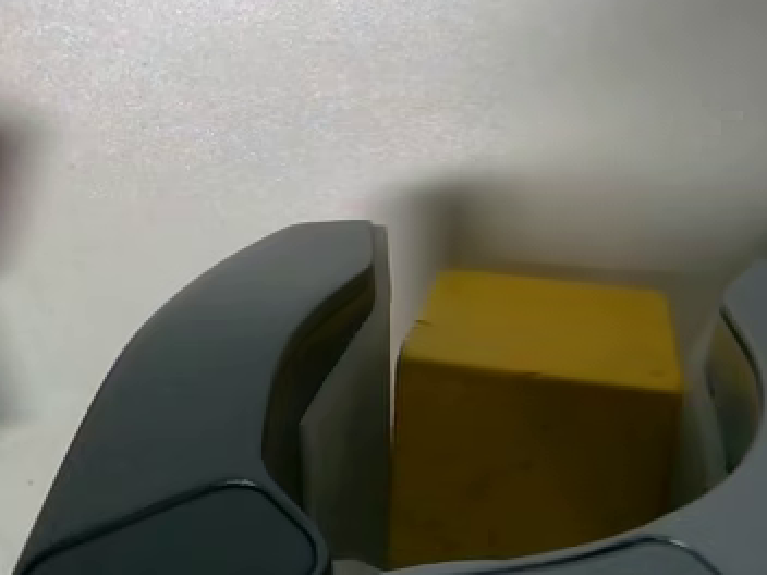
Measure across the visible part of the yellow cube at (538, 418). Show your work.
Real span ≈ 3.8 cm
Opposite edges: (397, 418), (680, 418)
Span in the image = 680 - 397 = 283 px
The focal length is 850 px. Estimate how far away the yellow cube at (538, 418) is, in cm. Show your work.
Depth = focal length × real span / span in the image = 850 × 3.8 / 283 = 11.4 cm
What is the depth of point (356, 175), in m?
0.168
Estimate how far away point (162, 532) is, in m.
0.073
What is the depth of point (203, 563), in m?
0.070
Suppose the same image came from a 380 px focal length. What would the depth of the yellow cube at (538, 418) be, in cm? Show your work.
Depth = focal length × real span / span in the image = 380 × 3.8 / 283 = 5.1 cm
